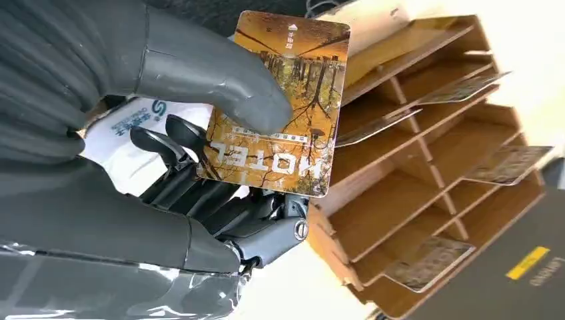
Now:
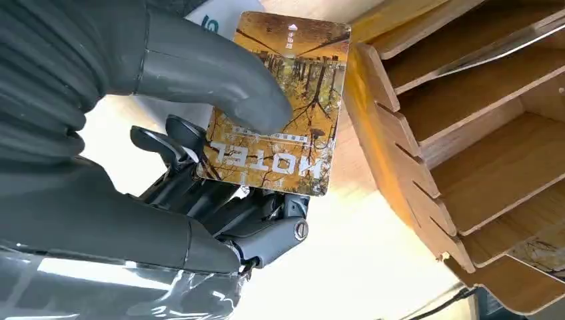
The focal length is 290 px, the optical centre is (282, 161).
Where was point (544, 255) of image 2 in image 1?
[402, 272]
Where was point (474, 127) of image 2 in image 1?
[361, 180]
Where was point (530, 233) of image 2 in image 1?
[396, 257]
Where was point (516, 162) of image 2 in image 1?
[387, 206]
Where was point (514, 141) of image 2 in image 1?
[387, 190]
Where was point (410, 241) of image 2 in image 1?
[329, 277]
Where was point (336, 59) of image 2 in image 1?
moved
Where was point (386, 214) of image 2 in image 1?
[307, 253]
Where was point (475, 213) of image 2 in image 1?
[360, 245]
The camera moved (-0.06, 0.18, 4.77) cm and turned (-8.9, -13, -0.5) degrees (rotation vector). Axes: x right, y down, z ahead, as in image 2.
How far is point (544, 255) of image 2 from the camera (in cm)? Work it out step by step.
Same point in image 1: (402, 272)
Lens distortion: small
Without the rotation = (402, 272) rotated by (8.9, 13, 0.5) degrees = (479, 235)
Disparity in x = 479 - 544 = -65 px
Pixels from centre = 479 - 282 = 197 px
Depth = (focal length * move right - pixels from centre * move ahead) / disparity = (290 * (-0.06) - 197 * 4.77) / (-65) = (-17.4 - 939.69) / (-65) = -957.09 / (-65) = 14.7 cm
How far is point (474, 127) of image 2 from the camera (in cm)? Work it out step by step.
Same point in image 1: (361, 180)
Lens distortion: small
Without the rotation = (361, 180) rotated by (8.9, 13, 0.5) degrees = (438, 135)
Disparity in x = 438 - 474 = -36 px
Pixels from centre = 438 - 282 = 156 px
Depth = (focal length * move right - pixels from centre * move ahead) / disparity = (290 * (-0.06) - 156 * 4.77) / (-36) = (-17.4 - 744.12) / (-36) = -761.52 / (-36) = 21.2 cm
